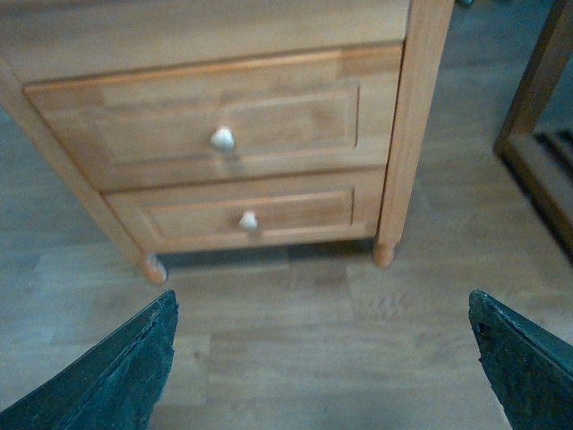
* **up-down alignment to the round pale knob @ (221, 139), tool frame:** Down: 0.050 m.
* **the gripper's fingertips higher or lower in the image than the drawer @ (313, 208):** Lower.
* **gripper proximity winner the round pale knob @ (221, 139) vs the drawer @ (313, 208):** The round pale knob.
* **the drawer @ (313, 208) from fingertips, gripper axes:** Right: 0.028 m, down: 0.172 m and forward: 0.373 m.
